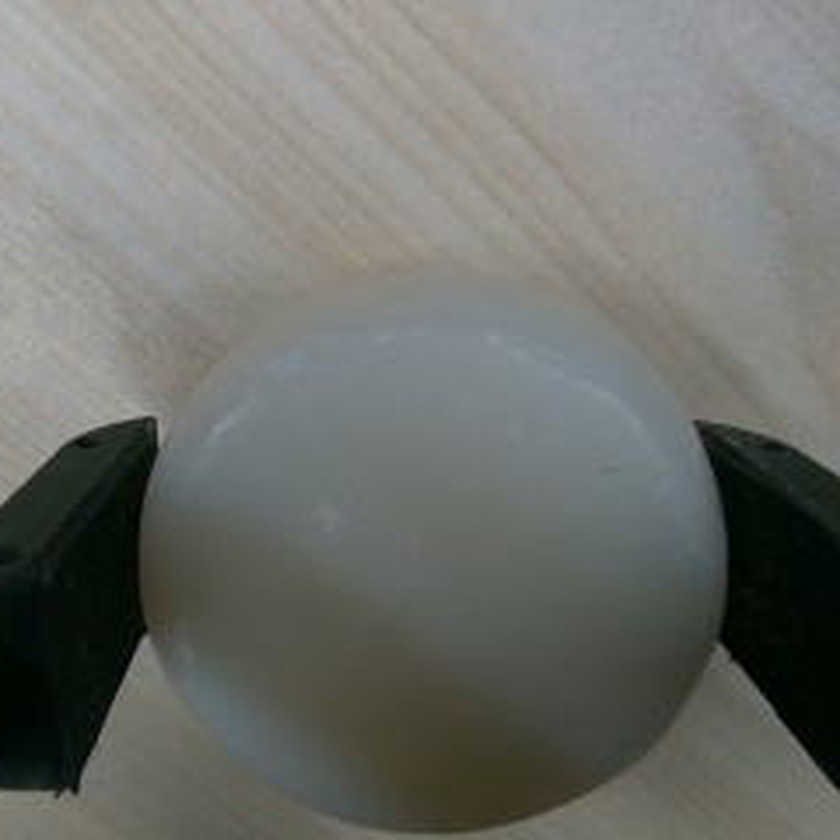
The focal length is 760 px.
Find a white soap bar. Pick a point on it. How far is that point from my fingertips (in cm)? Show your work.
Where the fingertips would meet: pixel (411, 478), depth ≈ 11.2 cm
White soap bar: pixel (432, 526), depth ≈ 7.6 cm
Forward = object depth − fingertip depth = 7.6 − 11.2 = -3.6 cm
Right of the fingertips ≈ -0.1 cm
Down from the fingertips ≈ 0.2 cm
Straight-line distance = √(forward² + right² + down²) = √((-3.6)² + (-0.1)² + 0.2²) = 3.6 cm
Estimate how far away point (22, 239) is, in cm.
10.6
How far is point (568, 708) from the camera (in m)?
0.08
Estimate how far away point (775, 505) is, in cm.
7.7
